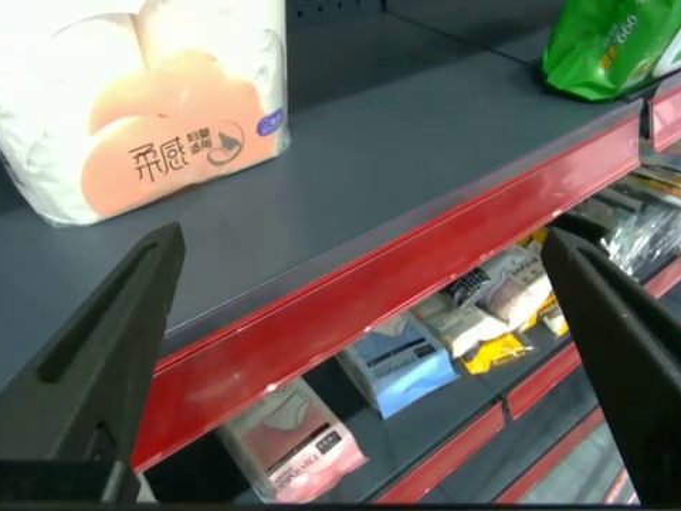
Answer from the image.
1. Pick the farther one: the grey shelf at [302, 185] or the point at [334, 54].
the point at [334, 54]
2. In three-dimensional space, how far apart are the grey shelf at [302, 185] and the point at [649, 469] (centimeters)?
Somewhere around 22.6 cm.
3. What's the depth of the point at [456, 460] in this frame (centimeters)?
It's about 62.6 cm away.
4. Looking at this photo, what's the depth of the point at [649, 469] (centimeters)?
Roughly 8.5 cm.
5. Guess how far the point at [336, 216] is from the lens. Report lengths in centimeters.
That's 25.6 cm.
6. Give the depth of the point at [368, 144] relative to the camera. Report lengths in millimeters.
Approximately 315 mm.
